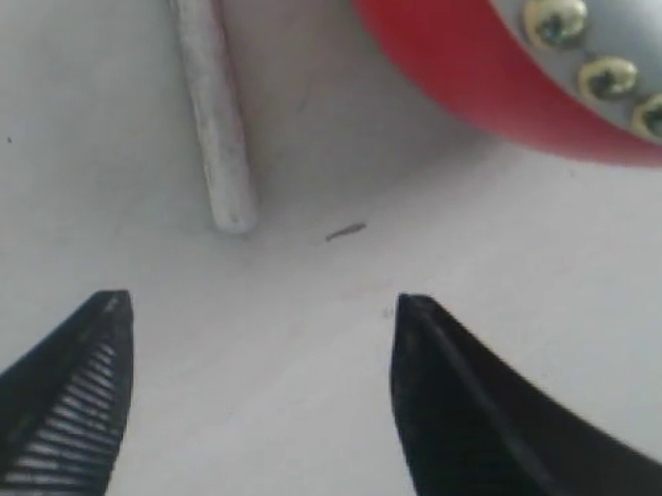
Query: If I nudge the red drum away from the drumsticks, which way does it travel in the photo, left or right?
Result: right
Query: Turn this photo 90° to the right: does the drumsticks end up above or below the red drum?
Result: above
